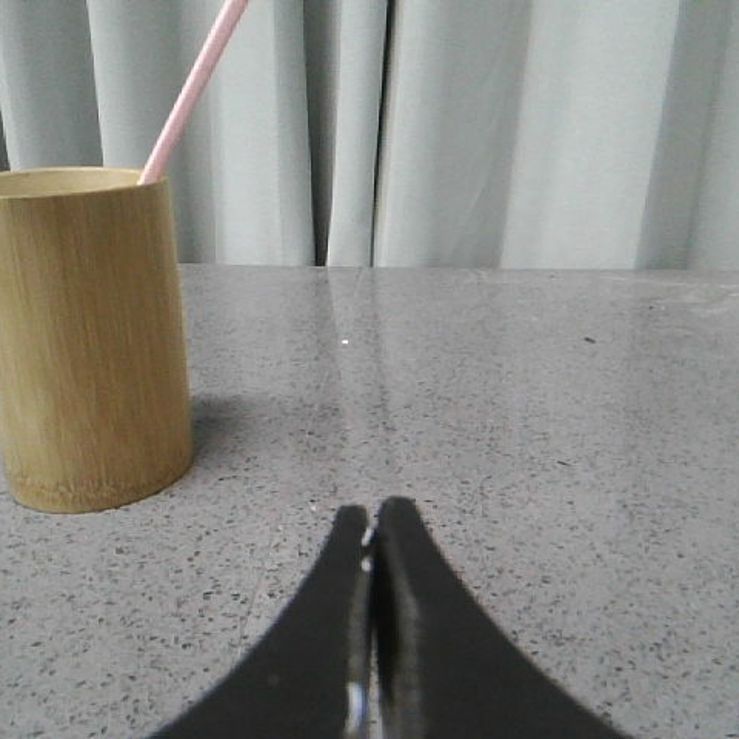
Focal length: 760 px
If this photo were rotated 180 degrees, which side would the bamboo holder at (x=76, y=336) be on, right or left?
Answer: Right
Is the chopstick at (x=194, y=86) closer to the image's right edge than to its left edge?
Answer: No
